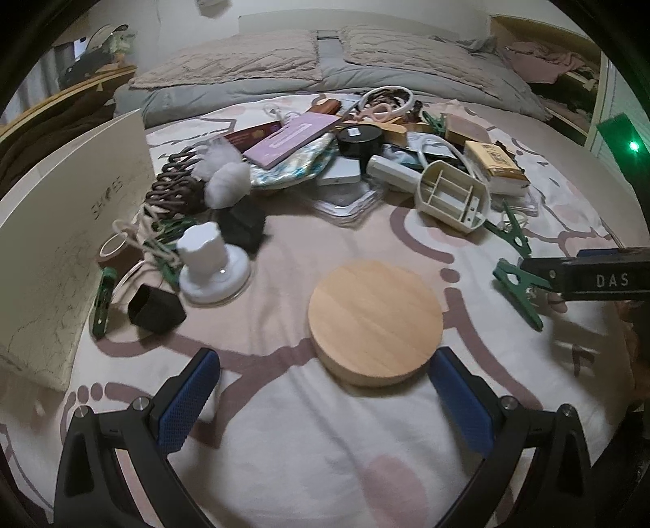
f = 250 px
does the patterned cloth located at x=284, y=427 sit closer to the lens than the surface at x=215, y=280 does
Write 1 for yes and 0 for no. 1
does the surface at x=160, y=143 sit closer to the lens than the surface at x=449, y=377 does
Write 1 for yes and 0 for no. 0
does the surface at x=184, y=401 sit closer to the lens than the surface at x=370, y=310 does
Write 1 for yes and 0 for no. 1
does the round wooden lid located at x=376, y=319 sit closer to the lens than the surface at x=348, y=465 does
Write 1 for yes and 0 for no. 0
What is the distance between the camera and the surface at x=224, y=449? Approx. 8.9 centimetres
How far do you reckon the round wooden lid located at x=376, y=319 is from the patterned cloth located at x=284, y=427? Approx. 6.5 centimetres
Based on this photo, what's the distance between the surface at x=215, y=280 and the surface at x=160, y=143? Approx. 47.7 centimetres
